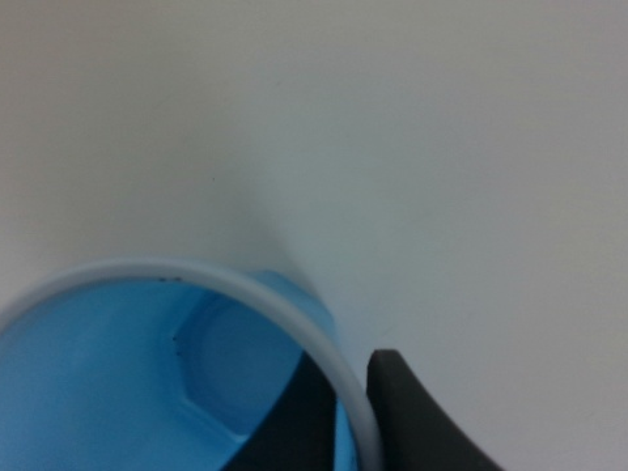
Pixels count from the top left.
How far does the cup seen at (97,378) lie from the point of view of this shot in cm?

16.2 centimetres

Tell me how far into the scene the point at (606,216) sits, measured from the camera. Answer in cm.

16.0 centimetres

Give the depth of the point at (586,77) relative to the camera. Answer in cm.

15.9 centimetres

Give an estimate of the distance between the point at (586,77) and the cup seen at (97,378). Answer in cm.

15.5 centimetres

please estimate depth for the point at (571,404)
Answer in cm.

16.4 centimetres

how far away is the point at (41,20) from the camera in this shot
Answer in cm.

17.7 centimetres

